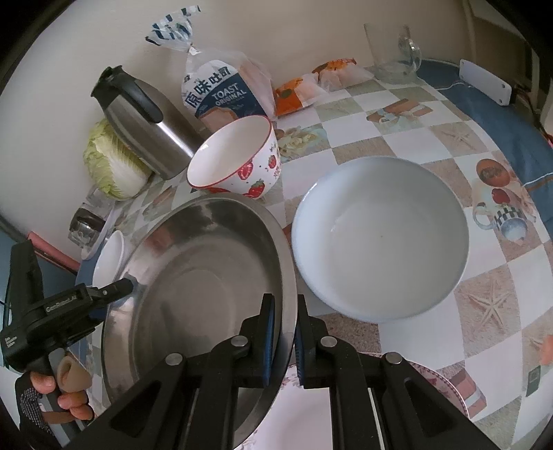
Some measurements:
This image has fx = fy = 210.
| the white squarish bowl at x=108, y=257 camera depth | 27.2 centimetres |
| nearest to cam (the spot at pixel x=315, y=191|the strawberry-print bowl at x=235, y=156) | The spot at pixel x=315, y=191 |
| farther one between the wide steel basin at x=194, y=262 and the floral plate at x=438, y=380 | The wide steel basin |
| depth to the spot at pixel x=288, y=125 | 28.9 centimetres |
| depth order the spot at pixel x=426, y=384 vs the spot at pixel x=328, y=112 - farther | The spot at pixel x=328, y=112 |
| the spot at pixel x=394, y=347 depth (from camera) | 12.4 centimetres |
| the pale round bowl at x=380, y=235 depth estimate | 14.9 centimetres |
